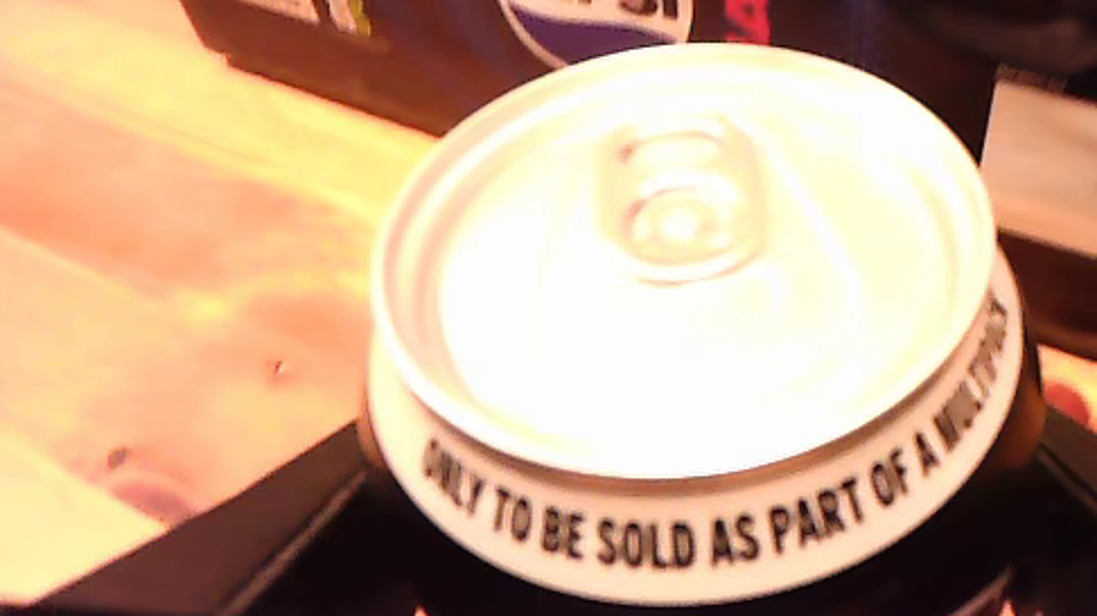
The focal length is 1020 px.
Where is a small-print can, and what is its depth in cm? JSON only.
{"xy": [705, 427], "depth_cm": 6.9}
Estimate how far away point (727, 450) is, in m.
0.068
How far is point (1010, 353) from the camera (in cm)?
8.3
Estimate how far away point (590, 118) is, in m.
0.098
